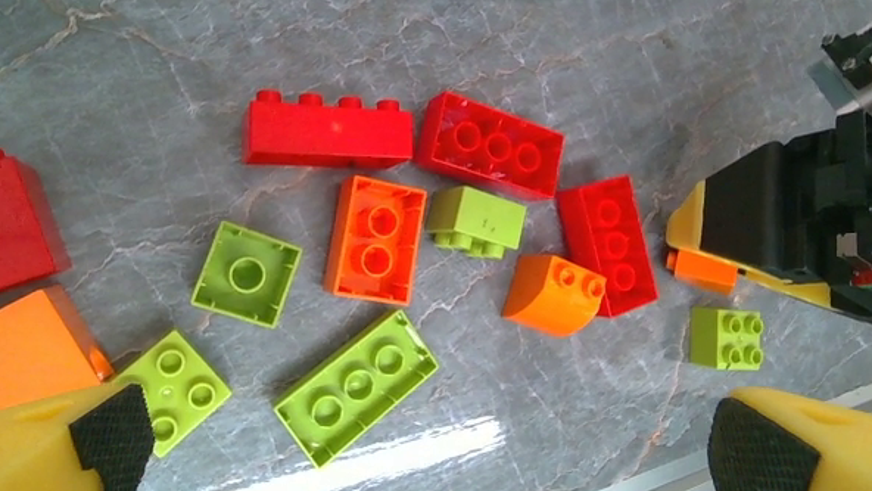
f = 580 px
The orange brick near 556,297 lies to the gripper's right.
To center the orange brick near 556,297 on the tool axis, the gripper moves 56 mm right and 79 mm down.
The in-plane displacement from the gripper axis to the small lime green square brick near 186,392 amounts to 86 mm left and 78 mm down.
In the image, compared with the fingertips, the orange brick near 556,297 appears higher.
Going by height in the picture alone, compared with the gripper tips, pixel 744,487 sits lower.
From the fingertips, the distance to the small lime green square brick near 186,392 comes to 143 mm.
